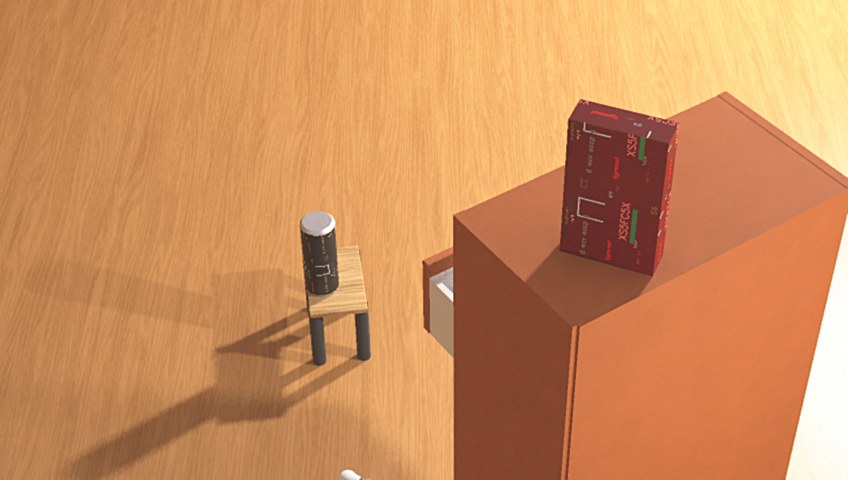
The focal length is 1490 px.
### Depth check: which is nearer the camera, the surface at <788, 197> or the can @ <319, 253>?
The surface at <788, 197>

### What's the z-distance of the box @ <617, 186> from the camera? Use feet.
4.8 feet

### Compared to the surface at <465, 443>, how much farther from the lens is the surface at <355, 255>? Use feet.
1.8 feet

